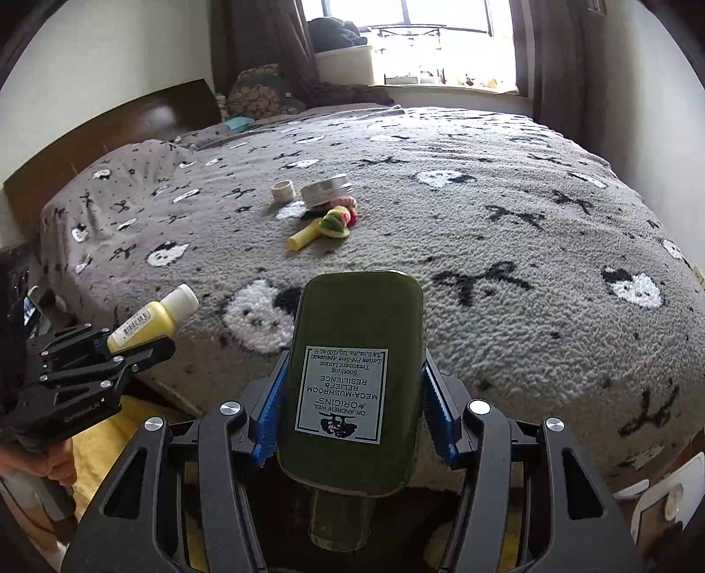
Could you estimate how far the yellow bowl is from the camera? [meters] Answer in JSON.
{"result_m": null}
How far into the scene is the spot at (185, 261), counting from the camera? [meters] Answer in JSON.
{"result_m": 0.313}
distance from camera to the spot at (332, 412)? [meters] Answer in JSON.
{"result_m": 0.082}
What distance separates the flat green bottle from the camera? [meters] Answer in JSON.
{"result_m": 0.085}
